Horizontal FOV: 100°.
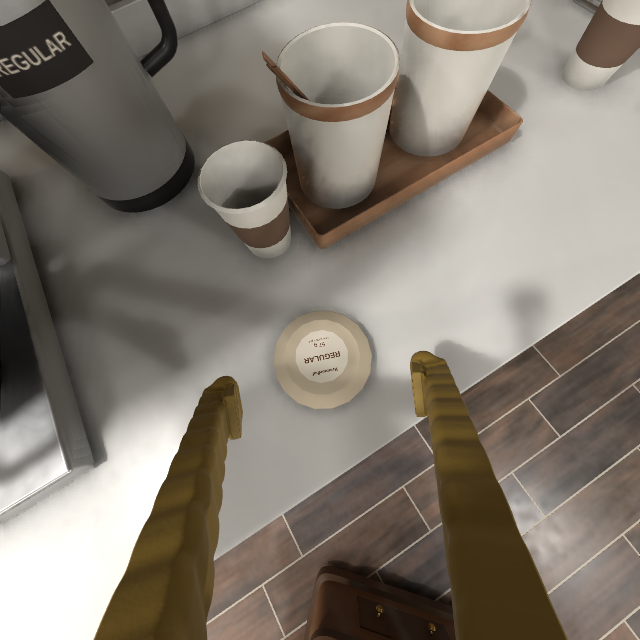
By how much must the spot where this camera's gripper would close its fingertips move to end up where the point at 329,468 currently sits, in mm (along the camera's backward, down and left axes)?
(-42, 93, -5)

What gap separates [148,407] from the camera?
299 mm

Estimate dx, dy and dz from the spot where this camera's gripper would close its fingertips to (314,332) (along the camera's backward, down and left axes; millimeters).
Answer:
(-63, -43, 10)

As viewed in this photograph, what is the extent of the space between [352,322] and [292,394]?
10.0cm

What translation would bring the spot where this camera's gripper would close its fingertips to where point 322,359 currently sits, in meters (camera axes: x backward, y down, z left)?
(-0.054, -0.015, 0.002)

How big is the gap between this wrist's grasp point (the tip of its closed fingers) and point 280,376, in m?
0.073

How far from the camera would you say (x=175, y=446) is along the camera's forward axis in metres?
0.285

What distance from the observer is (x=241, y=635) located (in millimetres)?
919

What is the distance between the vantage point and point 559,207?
0.335 m

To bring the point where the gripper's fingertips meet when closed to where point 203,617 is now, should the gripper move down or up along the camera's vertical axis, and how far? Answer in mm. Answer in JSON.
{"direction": "down", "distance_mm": 24}

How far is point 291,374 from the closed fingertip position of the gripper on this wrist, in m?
0.062

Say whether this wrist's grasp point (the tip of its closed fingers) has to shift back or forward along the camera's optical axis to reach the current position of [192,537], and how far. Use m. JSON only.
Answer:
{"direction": "back", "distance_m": 0.148}

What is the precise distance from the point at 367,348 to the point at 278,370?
3.86 inches

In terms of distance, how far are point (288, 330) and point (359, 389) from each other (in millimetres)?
99

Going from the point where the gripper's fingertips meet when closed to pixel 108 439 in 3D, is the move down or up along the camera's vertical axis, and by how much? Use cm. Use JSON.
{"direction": "down", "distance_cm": 7.4}

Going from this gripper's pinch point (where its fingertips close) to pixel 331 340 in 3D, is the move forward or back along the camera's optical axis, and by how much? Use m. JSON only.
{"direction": "forward", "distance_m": 0.059}

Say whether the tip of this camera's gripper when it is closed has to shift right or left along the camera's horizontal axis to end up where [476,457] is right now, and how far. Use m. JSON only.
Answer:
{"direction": "right", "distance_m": 0.050}

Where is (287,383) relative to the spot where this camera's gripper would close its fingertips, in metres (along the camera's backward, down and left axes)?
(-0.053, 0.010, 0.038)

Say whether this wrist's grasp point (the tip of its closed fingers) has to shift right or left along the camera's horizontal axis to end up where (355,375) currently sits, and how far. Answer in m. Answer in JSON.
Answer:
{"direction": "right", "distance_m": 0.032}

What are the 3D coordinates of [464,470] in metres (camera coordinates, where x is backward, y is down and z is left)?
(-0.089, 0.050, -0.048)
